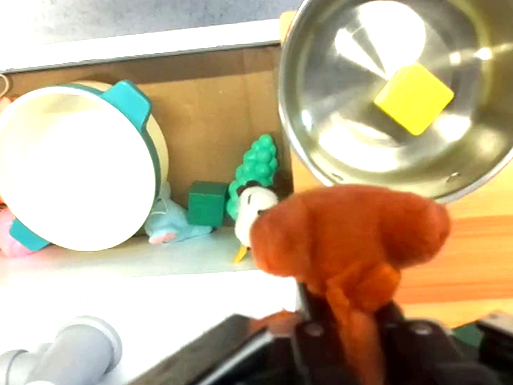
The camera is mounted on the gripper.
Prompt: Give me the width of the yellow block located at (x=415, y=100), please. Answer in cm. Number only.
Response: 4

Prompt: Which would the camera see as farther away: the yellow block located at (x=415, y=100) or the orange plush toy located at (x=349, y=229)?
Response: yellow block

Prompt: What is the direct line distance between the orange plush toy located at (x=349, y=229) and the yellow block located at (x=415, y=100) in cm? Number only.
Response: 20

